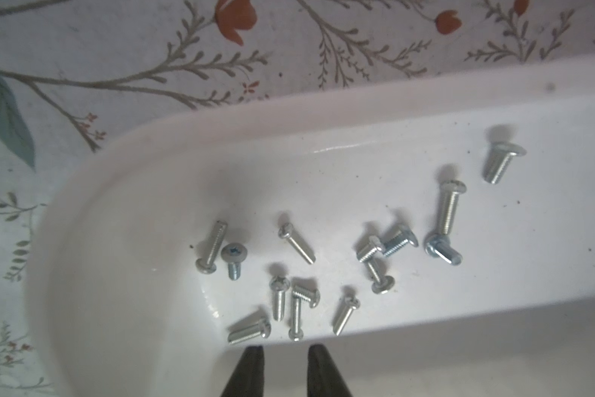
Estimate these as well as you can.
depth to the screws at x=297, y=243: 12 centimeters
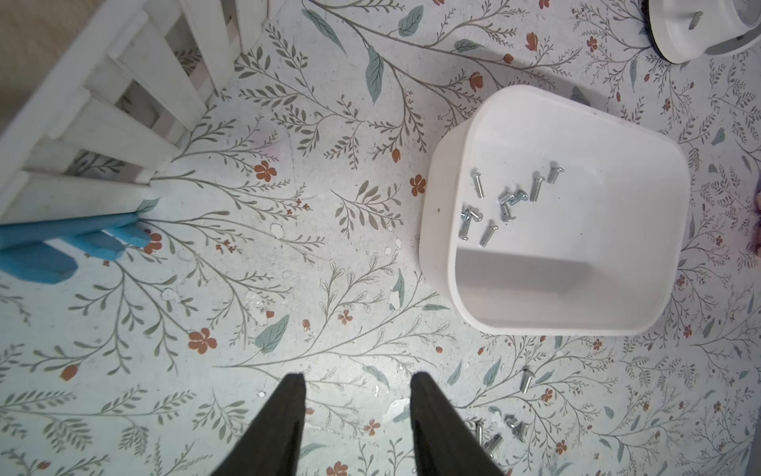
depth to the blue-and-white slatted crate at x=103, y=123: 10 centimeters
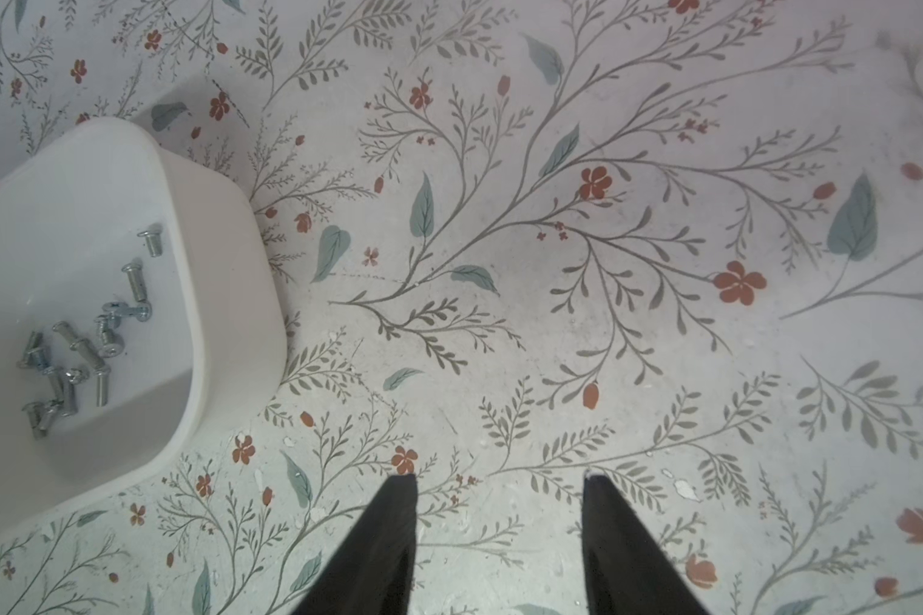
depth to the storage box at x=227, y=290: 19 centimeters
